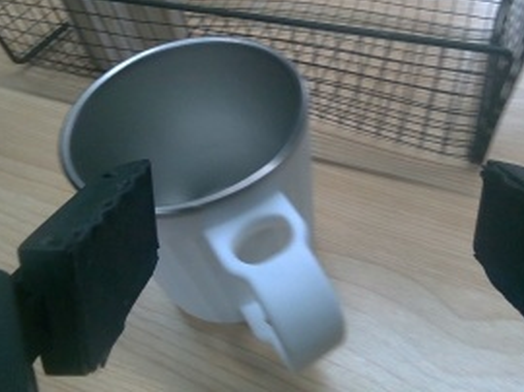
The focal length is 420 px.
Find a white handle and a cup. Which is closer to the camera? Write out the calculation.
White handle: at (290, 307), depth: about 11.1 cm
Cup: at (198, 107), depth: about 19.3 cm
Depths: 11.1 < 19.3
Closer to the camera: white handle
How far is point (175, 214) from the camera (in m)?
0.120
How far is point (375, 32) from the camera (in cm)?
19.6
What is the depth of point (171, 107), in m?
0.190
